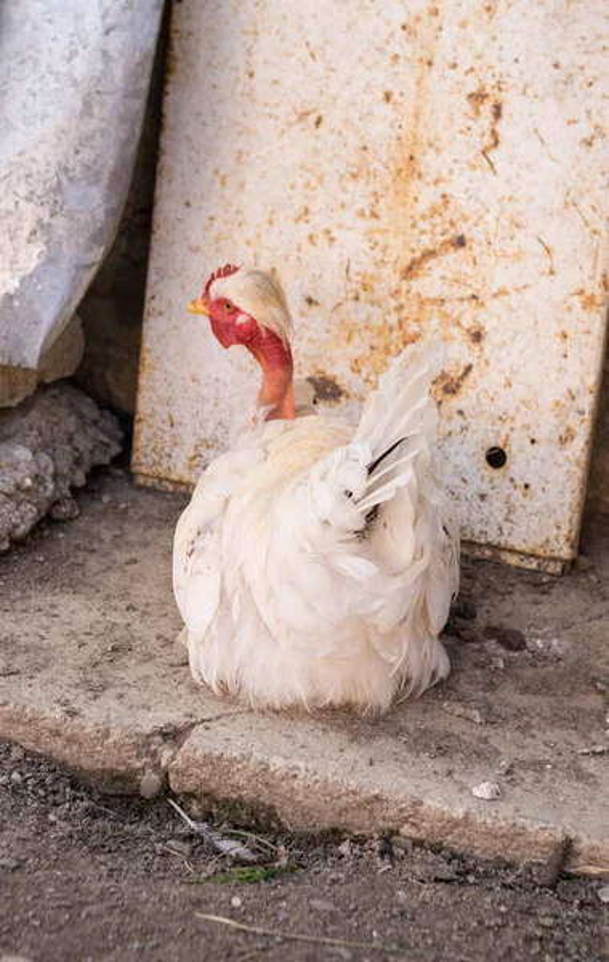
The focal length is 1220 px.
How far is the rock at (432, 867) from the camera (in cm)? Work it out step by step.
Edges: (407, 867), (455, 870)
Real span: about 9.4 cm
Span in pixels = sqrt((455 - 407)^2 + (870 - 867)^2) = 48 px
Distance = focal length * real span / span in pixels = 1220 * 9.4 / 48 = 238.9 cm
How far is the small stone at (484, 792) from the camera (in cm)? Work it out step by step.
Edges: (471, 791), (500, 791)
Real span: about 5.9 cm
Span in pixels = 500 - 471 = 29 px
Distance = focal length * real span / span in pixels = 1220 * 5.9 / 29 = 248.2 cm
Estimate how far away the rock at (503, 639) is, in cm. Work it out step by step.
Edges: (483, 633), (526, 643)
Real span: about 11.5 cm
Span in pixels = sqrt((526 - 483)^2 + (643 - 633)^2) = 44 px
Distance = focal length * real span / span in pixels = 1220 * 11.5 / 44 = 318.9 cm
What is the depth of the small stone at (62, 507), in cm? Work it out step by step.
Edges: (48, 512), (79, 512)
Real span: about 9.1 cm
Span in pixels = 79 - 48 = 31 px
Distance = focal length * real span / span in pixels = 1220 * 9.1 / 31 = 358.1 cm
